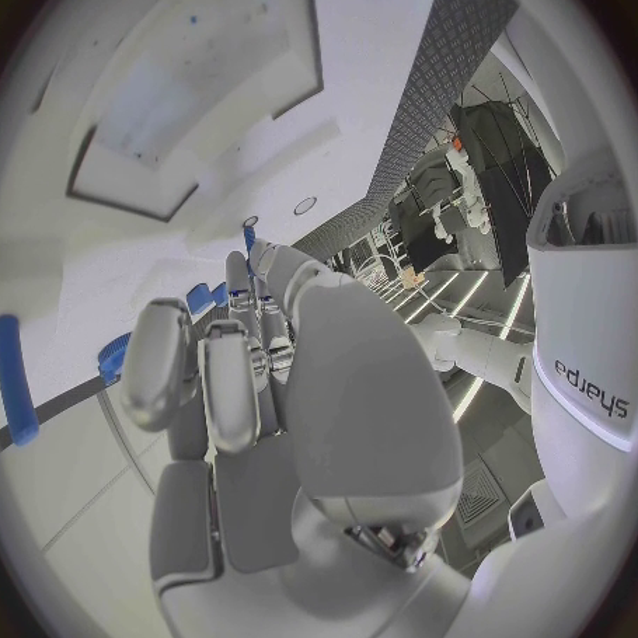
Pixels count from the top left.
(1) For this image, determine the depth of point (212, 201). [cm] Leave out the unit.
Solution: 8.2
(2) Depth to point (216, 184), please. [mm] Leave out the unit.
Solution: 74
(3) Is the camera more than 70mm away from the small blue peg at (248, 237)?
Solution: yes
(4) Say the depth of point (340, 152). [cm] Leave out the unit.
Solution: 10.8
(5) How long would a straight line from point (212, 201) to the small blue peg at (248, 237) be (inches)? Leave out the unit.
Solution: 1.6
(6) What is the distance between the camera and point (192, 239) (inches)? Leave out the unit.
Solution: 3.8
